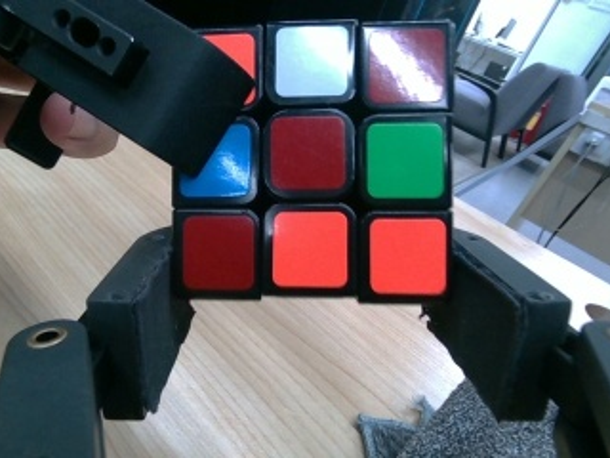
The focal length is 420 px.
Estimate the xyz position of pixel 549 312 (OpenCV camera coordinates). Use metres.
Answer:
(0.038, 0.013, 0.068)

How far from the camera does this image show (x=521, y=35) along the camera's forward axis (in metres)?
3.73

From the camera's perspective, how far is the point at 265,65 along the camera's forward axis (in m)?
0.08

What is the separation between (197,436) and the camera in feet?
0.57

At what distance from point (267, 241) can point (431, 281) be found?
34mm

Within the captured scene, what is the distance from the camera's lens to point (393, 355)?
0.25 metres

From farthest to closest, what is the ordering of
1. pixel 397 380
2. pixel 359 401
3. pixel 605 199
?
pixel 605 199 > pixel 397 380 > pixel 359 401

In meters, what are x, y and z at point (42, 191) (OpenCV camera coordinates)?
(-0.180, -0.026, 0.270)

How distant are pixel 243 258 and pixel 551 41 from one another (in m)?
4.41

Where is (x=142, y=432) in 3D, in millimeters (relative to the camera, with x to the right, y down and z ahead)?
(-67, 84, 166)

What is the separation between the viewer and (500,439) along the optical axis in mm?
176

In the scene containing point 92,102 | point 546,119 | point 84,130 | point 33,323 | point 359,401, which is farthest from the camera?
point 546,119

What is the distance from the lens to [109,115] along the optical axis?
7.5cm

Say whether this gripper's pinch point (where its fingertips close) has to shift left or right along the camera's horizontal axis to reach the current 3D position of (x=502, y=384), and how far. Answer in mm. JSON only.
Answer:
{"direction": "right", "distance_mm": 33}

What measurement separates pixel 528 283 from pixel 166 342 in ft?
0.21

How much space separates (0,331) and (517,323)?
209mm

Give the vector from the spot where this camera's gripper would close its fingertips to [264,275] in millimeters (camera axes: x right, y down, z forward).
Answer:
(-9, 4, -23)

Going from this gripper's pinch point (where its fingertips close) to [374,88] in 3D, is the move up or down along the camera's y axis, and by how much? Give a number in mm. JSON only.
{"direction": "up", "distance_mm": 32}

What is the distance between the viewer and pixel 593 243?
54.86 inches

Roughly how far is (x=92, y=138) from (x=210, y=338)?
127 mm

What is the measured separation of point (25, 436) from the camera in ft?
0.14

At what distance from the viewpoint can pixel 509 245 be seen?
1.467ft

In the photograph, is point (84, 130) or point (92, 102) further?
point (84, 130)

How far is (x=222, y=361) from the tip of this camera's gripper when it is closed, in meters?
0.12

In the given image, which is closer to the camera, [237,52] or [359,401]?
[237,52]
